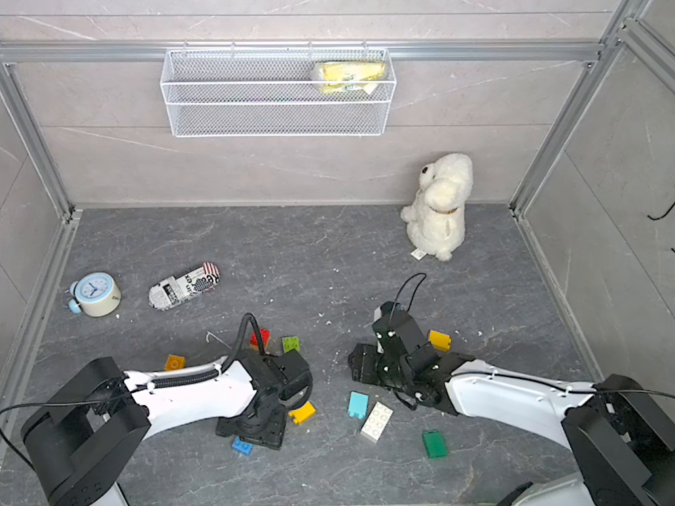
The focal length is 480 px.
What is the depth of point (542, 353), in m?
0.970
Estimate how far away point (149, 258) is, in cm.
113.0
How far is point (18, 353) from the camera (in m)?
1.026
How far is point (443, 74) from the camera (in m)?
0.995
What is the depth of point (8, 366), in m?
1.010
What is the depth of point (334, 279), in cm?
108.5
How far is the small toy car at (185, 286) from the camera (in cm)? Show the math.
Opposite edges: (149, 301), (221, 271)
Actual size ≈ 16.5 cm
Size in pixels = √((221 - 149)² + (301 - 271)²) = 78 px
Depth = focal length × actual size / size in pixels = 480 × 16.5 / 78 = 101.5 cm
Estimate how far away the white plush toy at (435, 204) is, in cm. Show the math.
Opposite edges: (428, 254), (442, 155)
Actual size ≈ 22.6 cm
Size in pixels = √((442 - 428)² + (254 - 155)²) = 100 px
Depth = focal length × actual size / size in pixels = 480 × 22.6 / 100 = 108.5 cm
